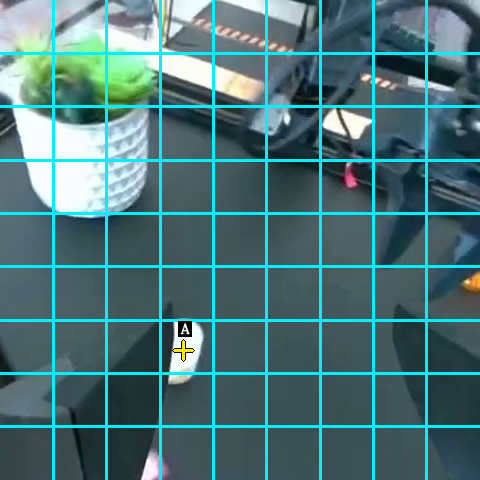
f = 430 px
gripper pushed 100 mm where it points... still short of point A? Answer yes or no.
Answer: Yes.
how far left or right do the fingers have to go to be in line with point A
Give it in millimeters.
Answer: 62 mm to the left.
